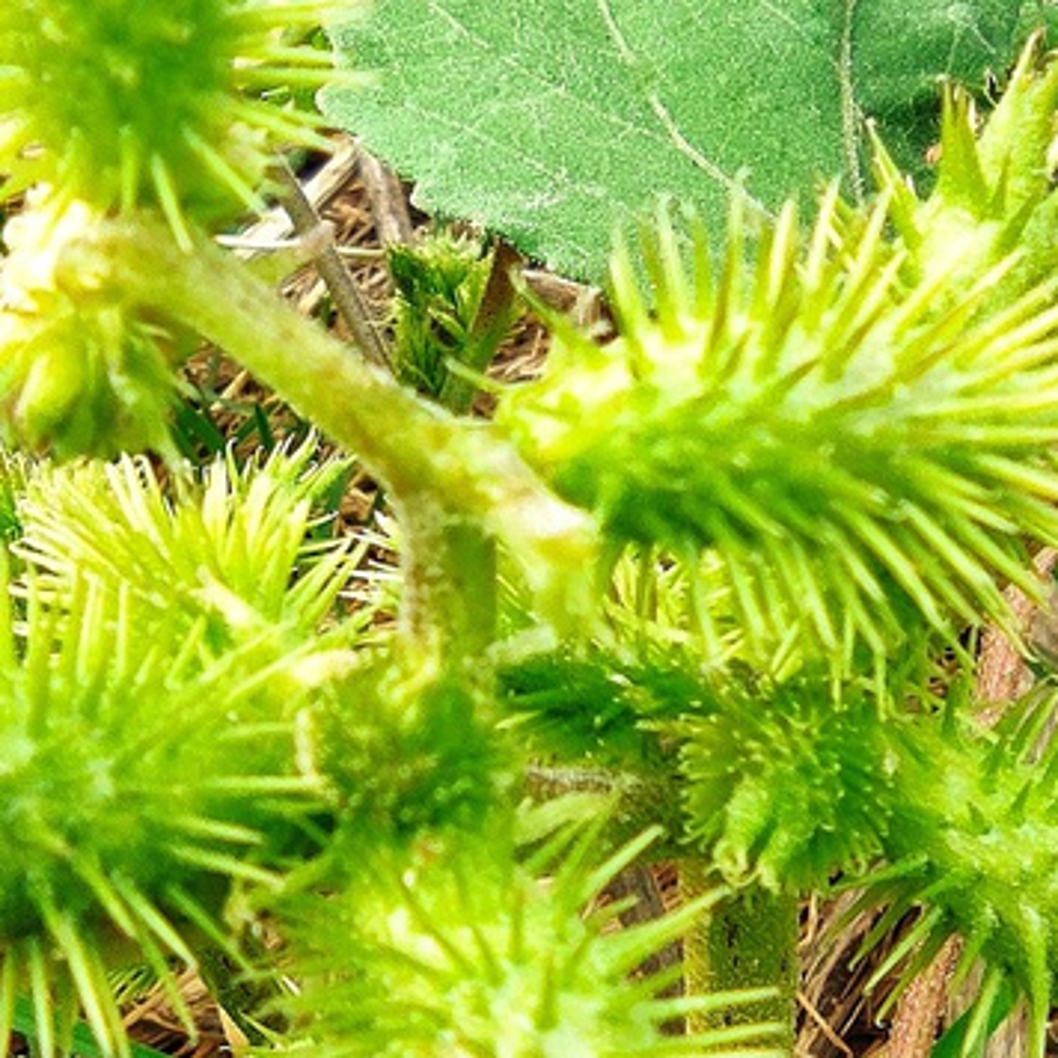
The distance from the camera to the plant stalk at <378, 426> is 13 cm.
